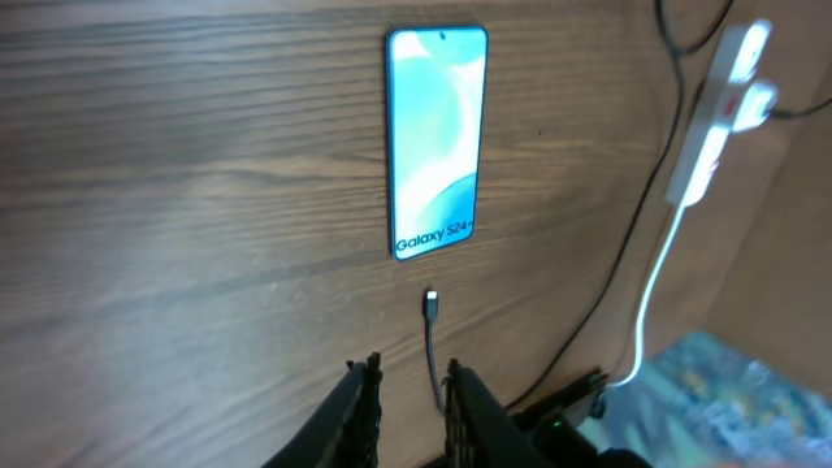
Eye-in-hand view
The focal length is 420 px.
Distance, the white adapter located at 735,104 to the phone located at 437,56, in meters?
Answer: roughly 0.37 meters
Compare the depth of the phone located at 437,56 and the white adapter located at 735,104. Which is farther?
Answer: the white adapter
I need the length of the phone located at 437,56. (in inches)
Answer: roughly 6 inches
